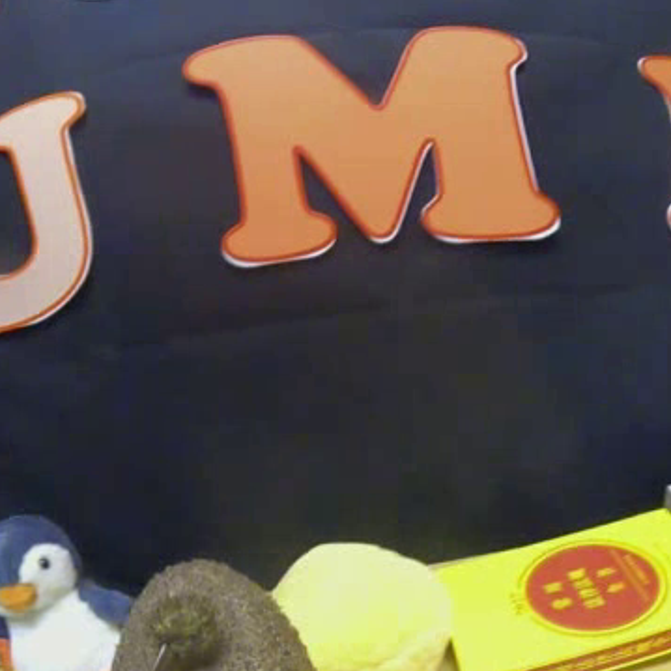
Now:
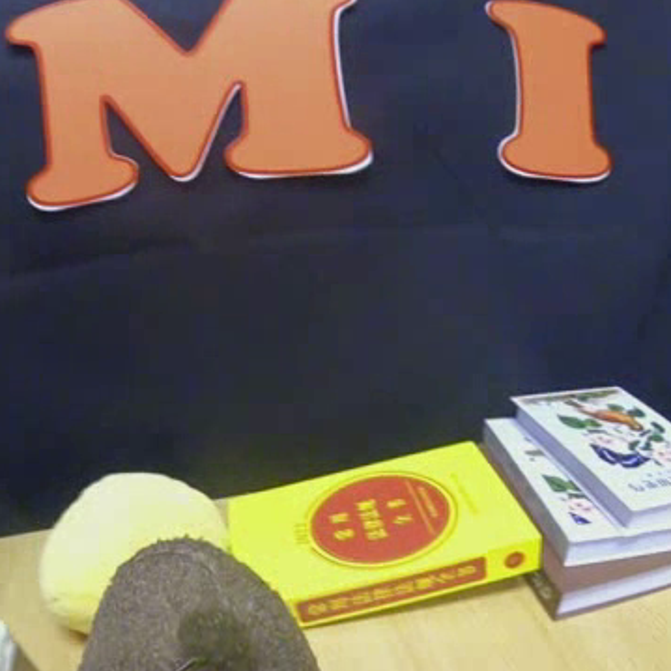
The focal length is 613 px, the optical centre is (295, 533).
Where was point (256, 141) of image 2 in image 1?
[452, 203]
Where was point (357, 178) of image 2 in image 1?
[546, 243]
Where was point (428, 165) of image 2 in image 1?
[606, 228]
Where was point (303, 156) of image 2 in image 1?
[497, 220]
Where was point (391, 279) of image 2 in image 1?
[579, 345]
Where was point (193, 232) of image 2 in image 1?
[390, 295]
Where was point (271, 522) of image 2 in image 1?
[487, 591]
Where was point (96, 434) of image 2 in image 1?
[286, 498]
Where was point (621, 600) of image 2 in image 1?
out of view
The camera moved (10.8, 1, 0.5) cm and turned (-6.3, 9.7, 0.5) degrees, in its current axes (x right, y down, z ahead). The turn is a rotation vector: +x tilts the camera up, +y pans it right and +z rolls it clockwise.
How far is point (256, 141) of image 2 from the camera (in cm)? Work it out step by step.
Match in image 1: (452, 203)
Lens distortion: too large to triangulate
Depth ≈ 50.2 cm
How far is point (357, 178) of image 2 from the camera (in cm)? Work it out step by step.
Match in image 1: (546, 243)
Lens distortion: too large to triangulate
Depth ≈ 54.6 cm
